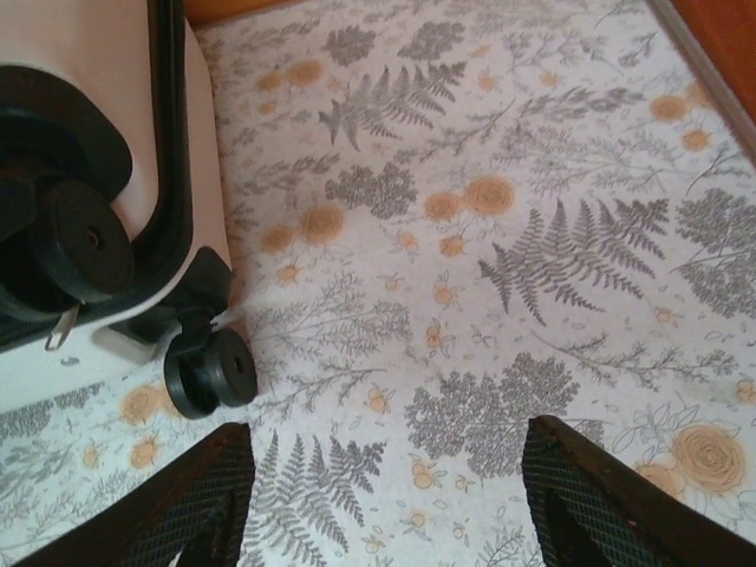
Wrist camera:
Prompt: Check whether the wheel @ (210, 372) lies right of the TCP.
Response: no

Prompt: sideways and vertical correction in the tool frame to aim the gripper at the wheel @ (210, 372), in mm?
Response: The gripper should go 114 millimetres to the left and 115 millimetres down.

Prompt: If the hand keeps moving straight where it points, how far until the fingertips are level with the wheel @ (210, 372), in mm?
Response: That'd be 174 millimetres.

